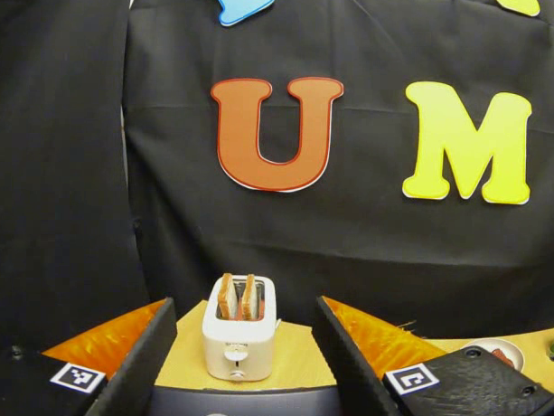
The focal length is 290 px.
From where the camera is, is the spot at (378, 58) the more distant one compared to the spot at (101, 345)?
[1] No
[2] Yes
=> [2] Yes
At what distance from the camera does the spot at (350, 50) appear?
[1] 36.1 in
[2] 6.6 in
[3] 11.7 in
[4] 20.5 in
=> [4] 20.5 in
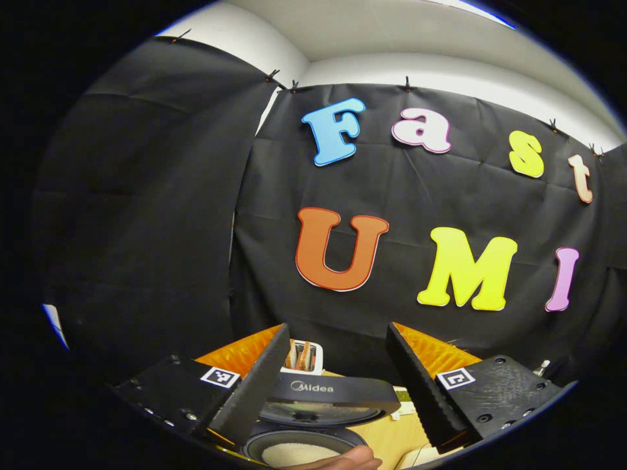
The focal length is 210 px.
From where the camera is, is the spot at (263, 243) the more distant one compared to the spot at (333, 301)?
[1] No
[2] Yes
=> [2] Yes
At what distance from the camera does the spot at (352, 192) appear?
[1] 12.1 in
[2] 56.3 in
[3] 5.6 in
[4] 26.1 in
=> [4] 26.1 in
